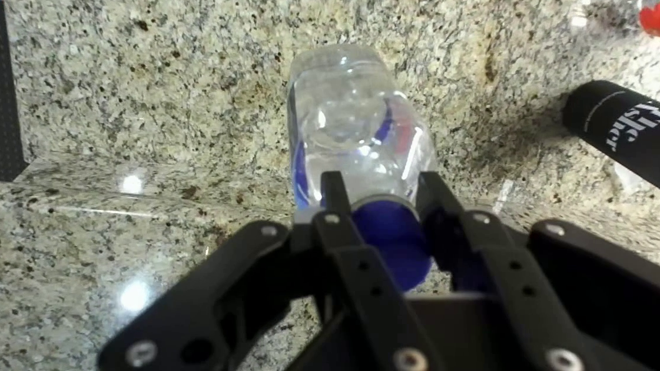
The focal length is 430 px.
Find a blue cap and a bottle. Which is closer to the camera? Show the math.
Blue cap: at (385, 220), depth ≈ 14.9 cm
Bottle: at (359, 131), depth ≈ 18.9 cm
Comparison: 14.9 < 18.9
Closer: blue cap
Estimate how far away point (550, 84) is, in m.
0.505
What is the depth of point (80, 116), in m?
0.478
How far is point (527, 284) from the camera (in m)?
0.091
